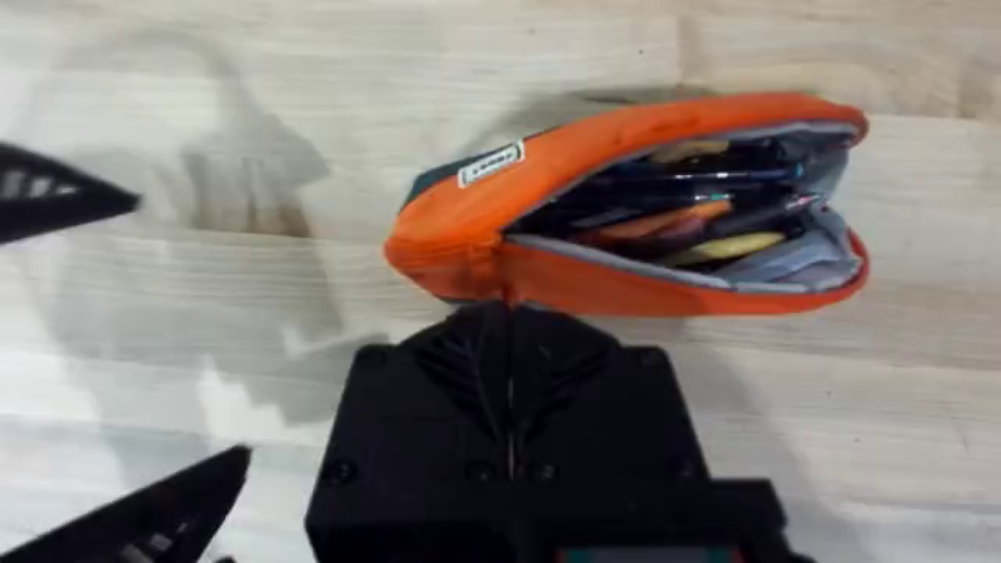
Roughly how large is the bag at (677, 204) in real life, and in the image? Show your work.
Real span ≈ 20.9 cm
Edge pixels: (405, 204), (826, 204)
Span in pixels = 826 - 405 = 421 px
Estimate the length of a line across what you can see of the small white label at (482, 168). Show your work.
Real span ≈ 3.7 cm
Edge pixels: (458, 180), (524, 148)
Span in pixels = √((524 - 458)² + (180 - 148)²) = 73 px
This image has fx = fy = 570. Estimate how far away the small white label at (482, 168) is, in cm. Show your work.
Distance from the camera = focal length × real span / span in pixels = 570 × 3.7 / 73 = 28.9 cm
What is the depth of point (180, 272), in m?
0.360
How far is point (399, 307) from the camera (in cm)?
35.1
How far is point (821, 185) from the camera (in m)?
0.274
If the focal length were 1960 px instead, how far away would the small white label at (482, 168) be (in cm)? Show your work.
Distance from the camera = focal length × real span / span in pixels = 1960 × 3.7 / 73 = 99.3 cm
